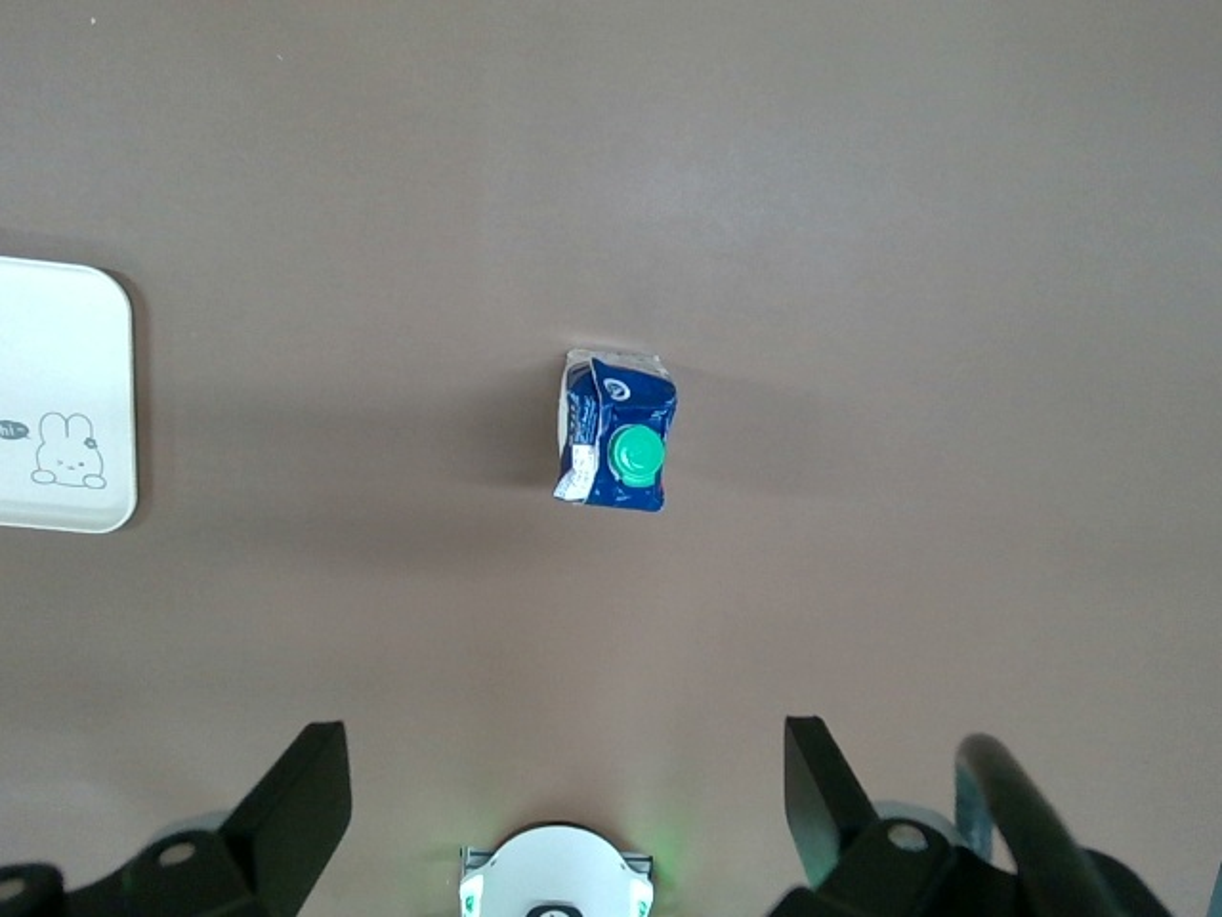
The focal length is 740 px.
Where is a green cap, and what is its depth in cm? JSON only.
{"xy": [638, 449], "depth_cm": 42.8}
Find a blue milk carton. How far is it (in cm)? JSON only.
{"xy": [617, 396], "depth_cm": 43.8}
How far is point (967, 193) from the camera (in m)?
0.59
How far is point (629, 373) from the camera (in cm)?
45.6
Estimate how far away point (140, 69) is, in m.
0.55
